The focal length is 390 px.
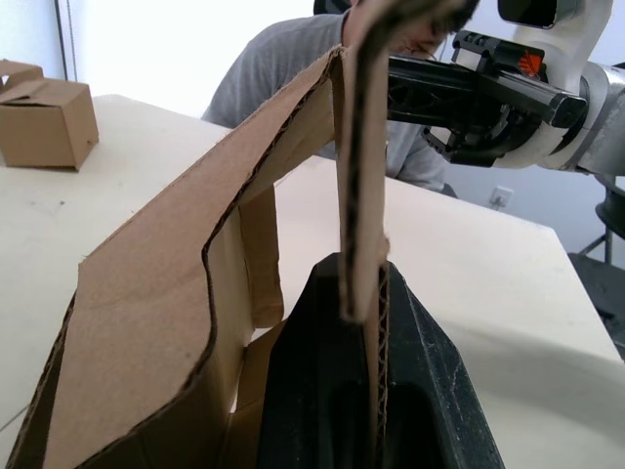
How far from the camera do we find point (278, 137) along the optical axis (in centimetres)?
6.2

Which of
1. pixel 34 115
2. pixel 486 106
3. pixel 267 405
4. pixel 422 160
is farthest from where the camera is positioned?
pixel 422 160

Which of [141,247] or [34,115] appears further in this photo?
[34,115]

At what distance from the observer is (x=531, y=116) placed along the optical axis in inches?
7.00

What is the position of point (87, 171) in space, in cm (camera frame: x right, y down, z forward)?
(-27.9, -7.7, 47.1)

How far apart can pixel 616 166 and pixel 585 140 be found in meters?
0.03

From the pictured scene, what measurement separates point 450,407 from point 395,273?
2.7 centimetres

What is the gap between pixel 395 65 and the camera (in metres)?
0.17

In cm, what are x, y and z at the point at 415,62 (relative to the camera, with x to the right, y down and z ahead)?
(4.6, -7.6, 17.0)

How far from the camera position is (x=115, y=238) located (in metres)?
0.07

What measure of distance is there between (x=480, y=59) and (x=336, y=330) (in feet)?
0.54

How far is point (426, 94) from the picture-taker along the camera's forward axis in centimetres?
17.3

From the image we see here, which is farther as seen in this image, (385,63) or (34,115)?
(34,115)

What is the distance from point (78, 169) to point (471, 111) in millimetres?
460

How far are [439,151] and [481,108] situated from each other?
32mm

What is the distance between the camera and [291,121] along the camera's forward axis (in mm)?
65

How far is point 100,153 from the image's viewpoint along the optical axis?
0.52m

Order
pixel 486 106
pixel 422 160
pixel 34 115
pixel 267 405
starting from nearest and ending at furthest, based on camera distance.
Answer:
pixel 267 405, pixel 486 106, pixel 34 115, pixel 422 160

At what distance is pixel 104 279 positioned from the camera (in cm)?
6.2

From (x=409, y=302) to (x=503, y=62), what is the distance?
0.15 meters

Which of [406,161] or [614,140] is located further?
[406,161]

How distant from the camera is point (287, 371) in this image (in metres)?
0.06

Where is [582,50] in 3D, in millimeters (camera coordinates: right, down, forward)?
(124, -84, 173)
